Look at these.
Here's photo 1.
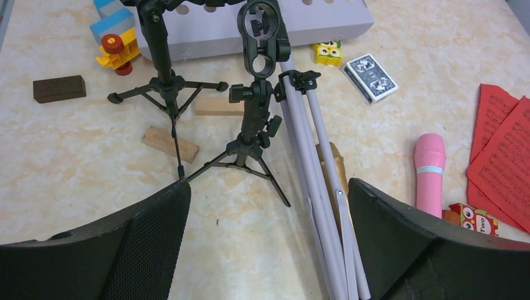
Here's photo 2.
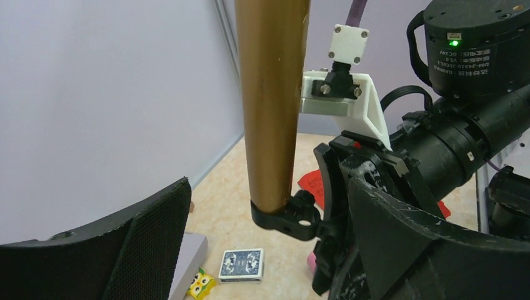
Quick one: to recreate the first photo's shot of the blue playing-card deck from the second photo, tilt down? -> yes
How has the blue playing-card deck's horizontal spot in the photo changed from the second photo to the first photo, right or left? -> right
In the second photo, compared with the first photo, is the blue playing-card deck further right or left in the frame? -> left
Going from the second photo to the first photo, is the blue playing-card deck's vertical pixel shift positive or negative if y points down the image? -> negative
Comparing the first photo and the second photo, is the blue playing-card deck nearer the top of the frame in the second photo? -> no
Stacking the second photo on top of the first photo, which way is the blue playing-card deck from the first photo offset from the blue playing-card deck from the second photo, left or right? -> right
